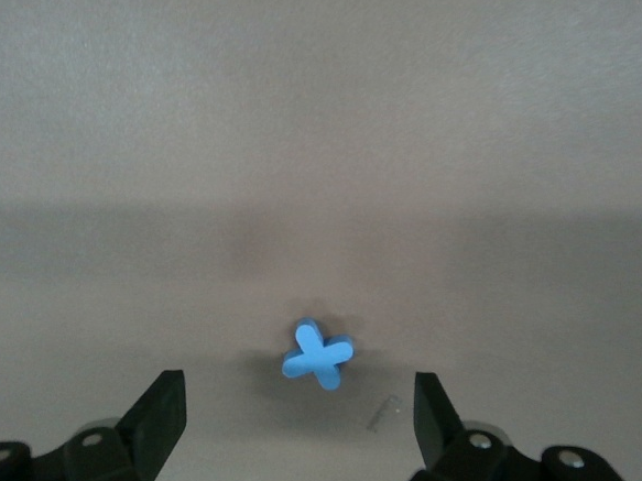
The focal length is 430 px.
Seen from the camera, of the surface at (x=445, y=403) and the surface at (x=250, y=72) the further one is the surface at (x=250, y=72).
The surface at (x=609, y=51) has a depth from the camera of 5.9 in.
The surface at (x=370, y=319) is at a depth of 6.9 in.
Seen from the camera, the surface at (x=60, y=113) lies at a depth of 6.5 in.
